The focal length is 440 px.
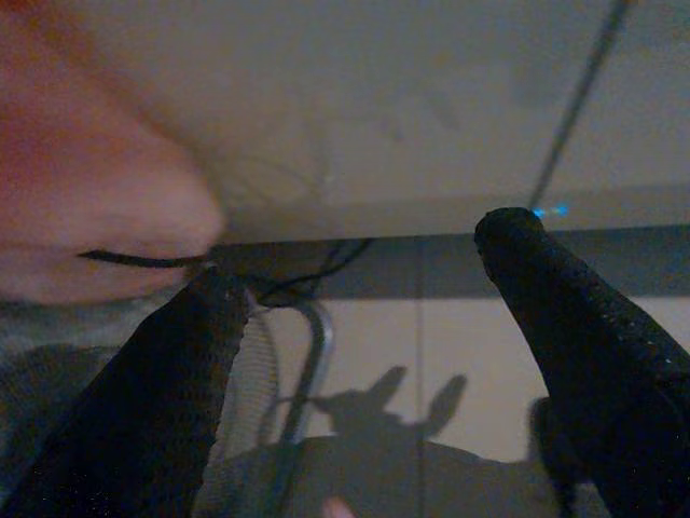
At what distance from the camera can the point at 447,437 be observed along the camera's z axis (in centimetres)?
63.4

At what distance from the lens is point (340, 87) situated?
0.252 metres

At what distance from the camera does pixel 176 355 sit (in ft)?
0.239

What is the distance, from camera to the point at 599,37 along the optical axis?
20.4 centimetres

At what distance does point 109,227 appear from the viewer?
0.782 ft

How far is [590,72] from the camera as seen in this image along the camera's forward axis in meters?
0.231

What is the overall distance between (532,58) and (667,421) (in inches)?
8.41

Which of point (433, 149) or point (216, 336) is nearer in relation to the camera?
point (216, 336)

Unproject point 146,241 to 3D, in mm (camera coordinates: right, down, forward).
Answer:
(-124, -12, 269)

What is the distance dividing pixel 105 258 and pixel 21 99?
0.108m

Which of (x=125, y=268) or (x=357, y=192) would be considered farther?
(x=357, y=192)

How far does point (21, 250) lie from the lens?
22.1cm

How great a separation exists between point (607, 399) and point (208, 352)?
0.219 feet

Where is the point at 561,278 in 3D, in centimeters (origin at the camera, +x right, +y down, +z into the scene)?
(3.8, 0.3, 7.6)

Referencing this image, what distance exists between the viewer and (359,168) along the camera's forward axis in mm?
378

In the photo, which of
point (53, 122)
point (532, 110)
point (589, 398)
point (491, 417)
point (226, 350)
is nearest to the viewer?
point (589, 398)

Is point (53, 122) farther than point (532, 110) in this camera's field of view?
No

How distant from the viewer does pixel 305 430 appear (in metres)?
0.701

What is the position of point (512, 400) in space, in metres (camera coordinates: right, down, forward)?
(0.233, 0.196, 0.612)

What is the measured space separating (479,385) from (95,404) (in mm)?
632

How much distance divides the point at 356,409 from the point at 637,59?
59.0 cm

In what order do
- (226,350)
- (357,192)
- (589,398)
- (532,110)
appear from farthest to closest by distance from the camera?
(357,192) → (532,110) → (226,350) → (589,398)

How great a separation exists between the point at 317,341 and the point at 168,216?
0.469 metres
